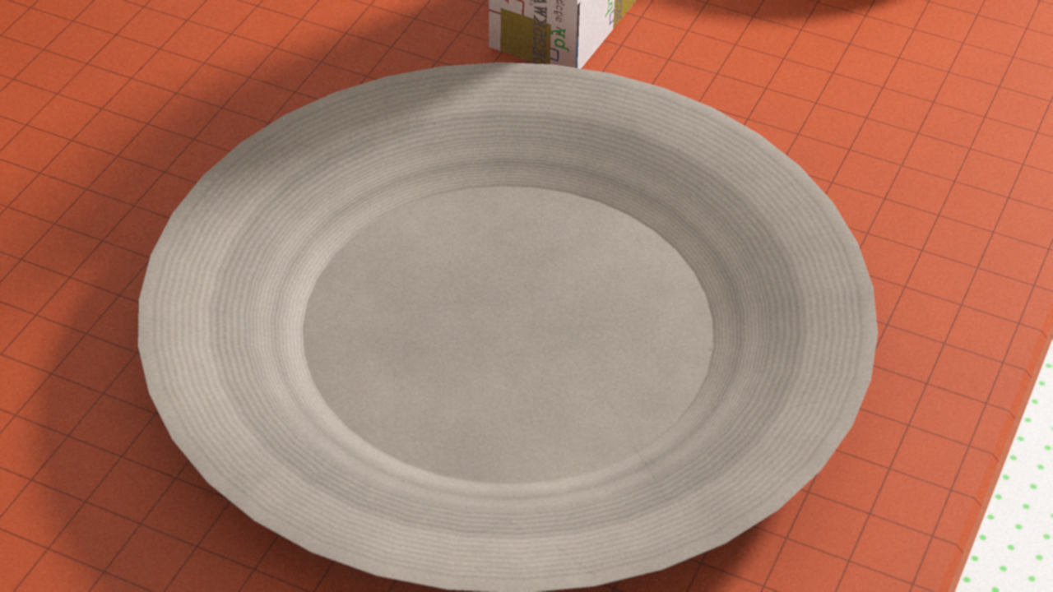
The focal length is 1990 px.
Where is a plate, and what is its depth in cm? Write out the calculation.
Pixel: (507, 327)
Edges: (138, 327), (876, 327)
Size in pixels = 876 − 138 = 738 px
Actual size ≈ 18.2 cm
Distance = focal length × actual size / size in pixels = 1990 × 18.2 / 738 = 49.1 cm
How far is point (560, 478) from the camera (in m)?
0.472
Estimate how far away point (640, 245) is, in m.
0.528
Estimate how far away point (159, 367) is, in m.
0.480
